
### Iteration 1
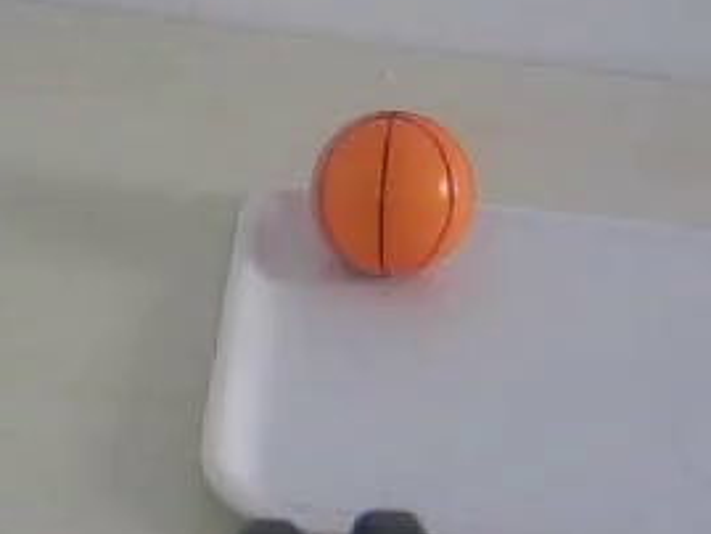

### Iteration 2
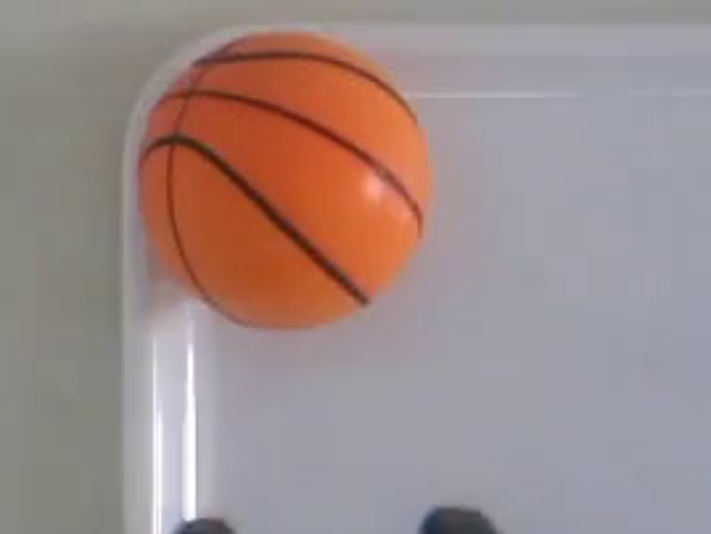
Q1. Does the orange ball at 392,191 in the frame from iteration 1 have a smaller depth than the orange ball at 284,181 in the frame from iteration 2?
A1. No

